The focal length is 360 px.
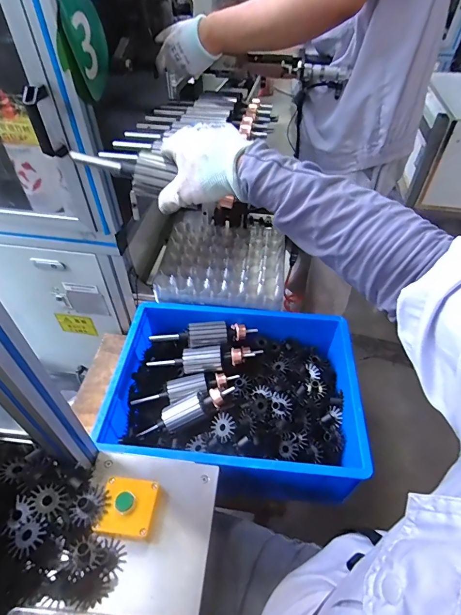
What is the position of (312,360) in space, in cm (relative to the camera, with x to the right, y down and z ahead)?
(18.4, 12.0, 80.7)

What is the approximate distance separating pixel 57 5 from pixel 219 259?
0.549m

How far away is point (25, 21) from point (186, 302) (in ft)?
1.805

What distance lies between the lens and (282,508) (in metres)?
0.723

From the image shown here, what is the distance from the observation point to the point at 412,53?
0.664 metres

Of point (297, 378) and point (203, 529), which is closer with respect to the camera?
point (203, 529)

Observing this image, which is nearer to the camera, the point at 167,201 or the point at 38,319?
the point at 167,201

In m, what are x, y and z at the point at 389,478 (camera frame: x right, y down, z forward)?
(0.600, 0.645, 1.348)

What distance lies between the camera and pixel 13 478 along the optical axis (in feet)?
1.627

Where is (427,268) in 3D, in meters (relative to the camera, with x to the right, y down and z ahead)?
(0.189, -0.037, 0.343)

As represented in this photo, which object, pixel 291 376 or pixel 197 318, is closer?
pixel 291 376

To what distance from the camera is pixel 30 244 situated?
31.30 inches

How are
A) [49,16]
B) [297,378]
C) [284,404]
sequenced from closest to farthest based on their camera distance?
[49,16] < [284,404] < [297,378]

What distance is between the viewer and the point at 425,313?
12.40 inches

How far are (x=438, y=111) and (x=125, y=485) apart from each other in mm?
1479

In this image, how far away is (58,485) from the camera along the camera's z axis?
1.662 ft

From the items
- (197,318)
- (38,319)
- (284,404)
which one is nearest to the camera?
(284,404)

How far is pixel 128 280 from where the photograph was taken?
84.9 cm

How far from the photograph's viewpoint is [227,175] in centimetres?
37.0

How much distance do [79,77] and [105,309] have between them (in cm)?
53.9

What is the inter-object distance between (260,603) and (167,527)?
0.156 meters

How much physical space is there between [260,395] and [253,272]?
0.968 feet

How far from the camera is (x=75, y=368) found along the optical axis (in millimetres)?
1198
